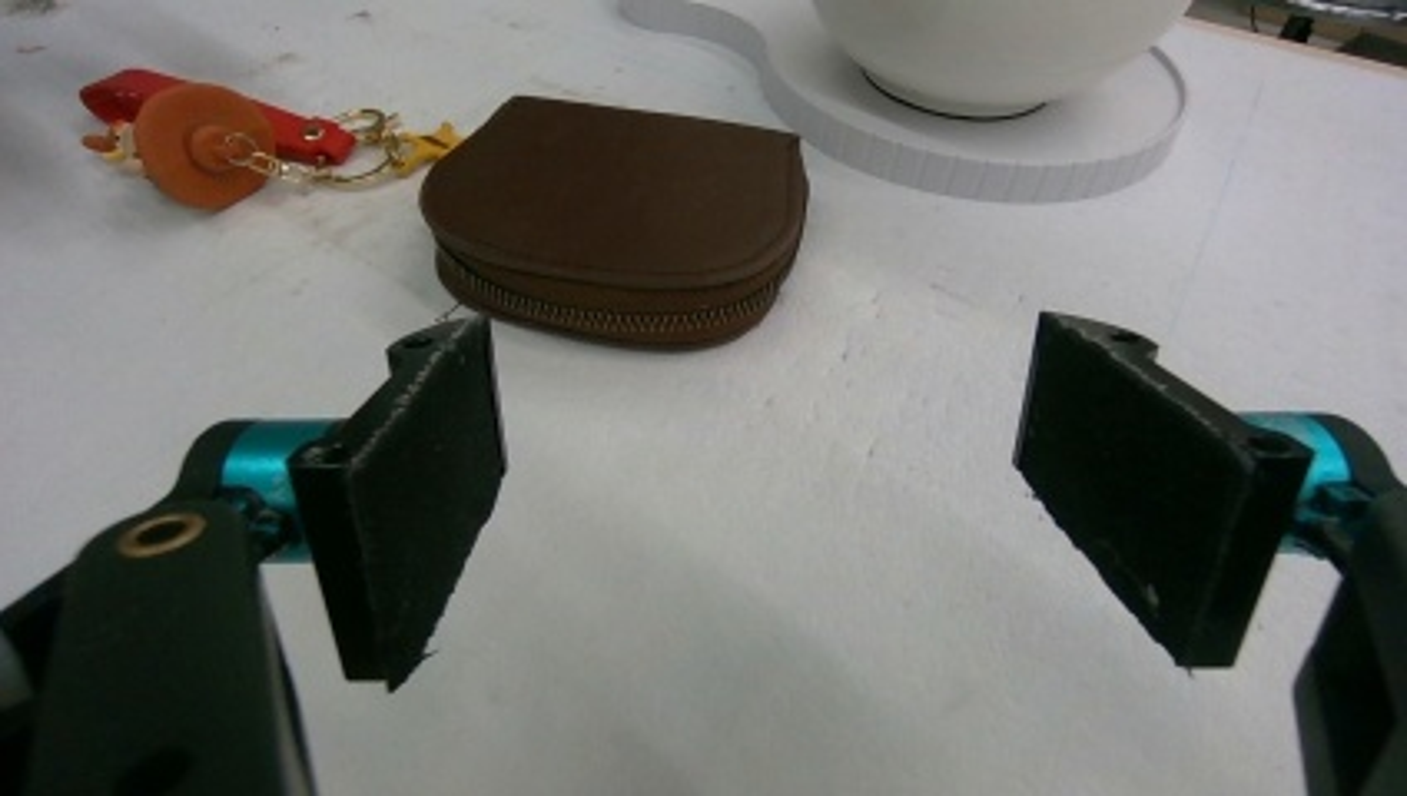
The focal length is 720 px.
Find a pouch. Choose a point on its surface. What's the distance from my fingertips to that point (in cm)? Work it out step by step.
Where the fingertips would meet: pixel (759, 439), depth: about 11.2 cm
Pouch: pixel (618, 217), depth: about 19.2 cm
Ahead = object depth - fingertip depth = 19.2 - 11.2 = 8.0 cm
Right of the fingertips: about -3.1 cm
Down from the fingertips: about -5.4 cm
Total distance = sqrt(ahead^2 + right^2 + down^2) = sqrt(8.0^2 + (-3.1)^2 + (-5.4)^2) = 10.1 cm
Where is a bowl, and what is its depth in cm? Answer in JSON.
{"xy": [973, 58], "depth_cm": 22.5}
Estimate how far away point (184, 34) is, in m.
0.323
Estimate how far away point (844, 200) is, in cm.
24.6
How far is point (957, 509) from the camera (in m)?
0.165
